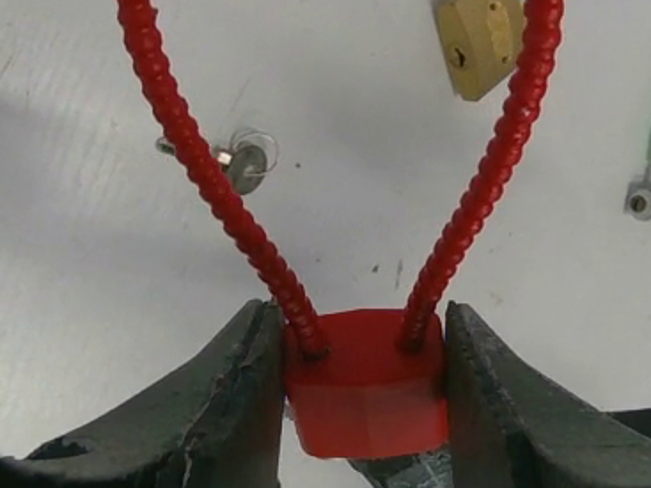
Where in the image can you see a brass padlock?
<483, 34>

Are the camera and point <398, 286> less than 220mm apart? Return a boolean.
false

Between point <329, 146> and point <430, 361>, which is nearer the lens?
point <430, 361>

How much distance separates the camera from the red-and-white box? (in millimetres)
I'd need a view that shows the red-and-white box, and this one doesn't.

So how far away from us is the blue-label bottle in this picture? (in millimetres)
I can't spot any blue-label bottle.

